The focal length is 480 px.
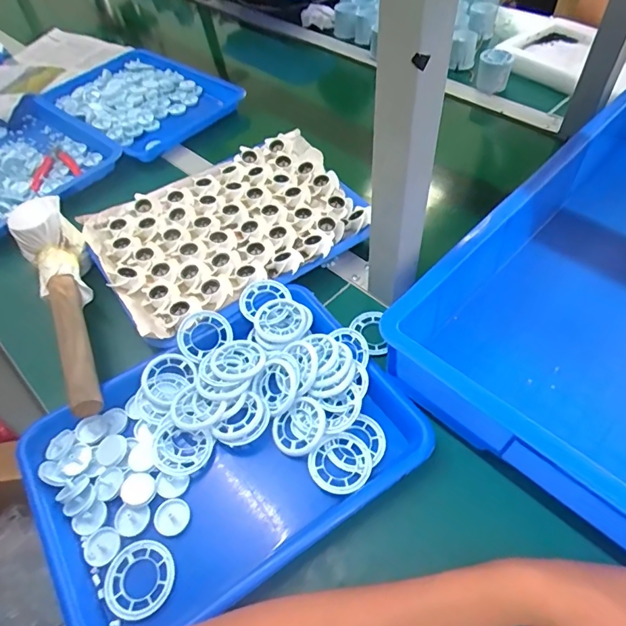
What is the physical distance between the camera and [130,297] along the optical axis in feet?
1.841

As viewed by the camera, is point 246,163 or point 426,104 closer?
point 426,104

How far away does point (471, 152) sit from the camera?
1.502 meters

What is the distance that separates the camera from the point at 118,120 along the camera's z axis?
2.746ft

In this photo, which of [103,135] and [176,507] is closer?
[176,507]

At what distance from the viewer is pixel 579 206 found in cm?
64.5

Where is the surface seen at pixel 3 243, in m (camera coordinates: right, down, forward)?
(-0.453, -0.103, 0.702)

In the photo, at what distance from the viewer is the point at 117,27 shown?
201.1 cm

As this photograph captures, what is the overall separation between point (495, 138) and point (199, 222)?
3.857ft

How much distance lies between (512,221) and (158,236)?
17.09 inches

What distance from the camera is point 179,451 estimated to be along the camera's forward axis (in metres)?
0.461

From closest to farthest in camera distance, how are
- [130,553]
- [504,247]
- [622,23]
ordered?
1. [130,553]
2. [504,247]
3. [622,23]

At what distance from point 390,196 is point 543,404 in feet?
0.823

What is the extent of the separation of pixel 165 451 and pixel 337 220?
34.3 cm

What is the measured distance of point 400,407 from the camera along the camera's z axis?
45.9 cm

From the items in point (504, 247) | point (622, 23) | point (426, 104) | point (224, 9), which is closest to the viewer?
point (426, 104)

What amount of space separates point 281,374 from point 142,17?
2185 millimetres

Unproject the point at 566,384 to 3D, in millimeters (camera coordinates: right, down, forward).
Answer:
(260, 73, 490)

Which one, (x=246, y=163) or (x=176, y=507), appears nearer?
(x=176, y=507)

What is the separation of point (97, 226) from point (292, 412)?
376 mm

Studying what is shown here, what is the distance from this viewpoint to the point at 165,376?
0.502m

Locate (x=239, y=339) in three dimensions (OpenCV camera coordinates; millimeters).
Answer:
(-80, 29, 525)

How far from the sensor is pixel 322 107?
52.58 inches
